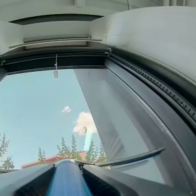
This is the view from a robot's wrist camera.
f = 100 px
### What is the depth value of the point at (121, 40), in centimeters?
about 62.1 centimeters

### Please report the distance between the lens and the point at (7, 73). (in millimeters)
about 477 millimeters

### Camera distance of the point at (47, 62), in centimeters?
about 54.1 centimeters

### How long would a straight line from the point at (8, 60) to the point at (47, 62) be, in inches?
about 9.5 inches

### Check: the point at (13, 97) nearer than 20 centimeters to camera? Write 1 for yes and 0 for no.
0

